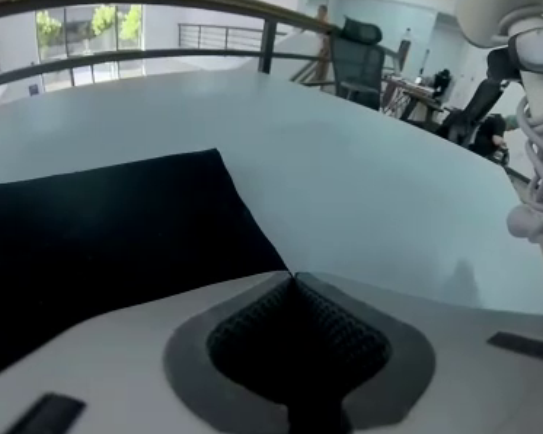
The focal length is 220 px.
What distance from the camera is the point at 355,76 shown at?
1.249 m

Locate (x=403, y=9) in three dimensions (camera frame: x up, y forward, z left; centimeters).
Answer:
(442.3, 293.0, -291.6)

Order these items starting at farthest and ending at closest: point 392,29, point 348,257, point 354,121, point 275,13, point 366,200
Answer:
point 392,29 > point 275,13 > point 354,121 > point 366,200 > point 348,257

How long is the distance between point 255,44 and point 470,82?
4.985m

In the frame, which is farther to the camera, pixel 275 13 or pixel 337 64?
pixel 337 64

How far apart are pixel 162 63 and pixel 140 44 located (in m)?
1.001

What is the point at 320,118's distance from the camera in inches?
15.36

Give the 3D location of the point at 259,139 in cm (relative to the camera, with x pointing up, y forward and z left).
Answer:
(10.8, 29.3, 1.7)

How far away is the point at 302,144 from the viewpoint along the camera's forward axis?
0.296 meters

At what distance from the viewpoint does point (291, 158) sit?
0.868ft

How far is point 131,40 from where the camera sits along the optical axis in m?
5.051

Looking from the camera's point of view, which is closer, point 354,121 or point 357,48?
point 354,121

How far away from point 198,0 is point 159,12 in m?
7.864

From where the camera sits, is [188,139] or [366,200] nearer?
[366,200]

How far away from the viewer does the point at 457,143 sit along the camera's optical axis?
1353 mm

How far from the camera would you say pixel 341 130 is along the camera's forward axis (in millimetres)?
358

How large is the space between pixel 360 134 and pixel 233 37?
6227 millimetres

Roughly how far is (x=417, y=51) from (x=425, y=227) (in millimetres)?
5686

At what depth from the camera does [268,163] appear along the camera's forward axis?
0.249 meters

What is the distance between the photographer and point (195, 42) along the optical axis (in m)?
5.346

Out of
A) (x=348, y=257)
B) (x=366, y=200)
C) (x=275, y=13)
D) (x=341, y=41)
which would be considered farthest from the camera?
(x=341, y=41)

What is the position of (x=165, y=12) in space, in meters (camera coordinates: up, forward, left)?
(6.323, 4.823, 3.677)

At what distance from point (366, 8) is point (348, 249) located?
20.163 ft
